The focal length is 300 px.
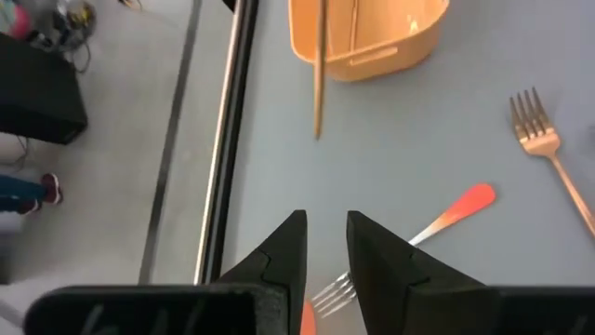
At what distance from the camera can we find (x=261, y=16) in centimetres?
41.6

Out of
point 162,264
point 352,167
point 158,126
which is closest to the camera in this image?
point 352,167

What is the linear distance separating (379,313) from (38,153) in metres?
2.843

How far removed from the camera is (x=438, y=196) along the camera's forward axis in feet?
0.955

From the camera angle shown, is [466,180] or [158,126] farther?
[158,126]

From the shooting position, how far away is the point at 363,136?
13.07 inches

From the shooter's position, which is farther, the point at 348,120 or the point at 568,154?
the point at 348,120

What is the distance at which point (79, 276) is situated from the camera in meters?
1.779

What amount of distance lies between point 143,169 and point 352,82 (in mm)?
1644

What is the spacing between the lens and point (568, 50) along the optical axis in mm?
266

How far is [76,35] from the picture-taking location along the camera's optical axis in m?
2.189

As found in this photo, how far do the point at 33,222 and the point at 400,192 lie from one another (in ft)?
8.658

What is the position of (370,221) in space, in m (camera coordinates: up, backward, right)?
(-0.016, -0.095, 0.022)

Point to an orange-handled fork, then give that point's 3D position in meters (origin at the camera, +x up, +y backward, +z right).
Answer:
[455,213], at (-0.041, -0.281, 0.145)

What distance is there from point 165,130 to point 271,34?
56.68 inches

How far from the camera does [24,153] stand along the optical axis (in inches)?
88.12

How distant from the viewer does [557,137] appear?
256 millimetres

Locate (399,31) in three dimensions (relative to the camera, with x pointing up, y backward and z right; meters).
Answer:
(0.154, -0.332, 0.110)
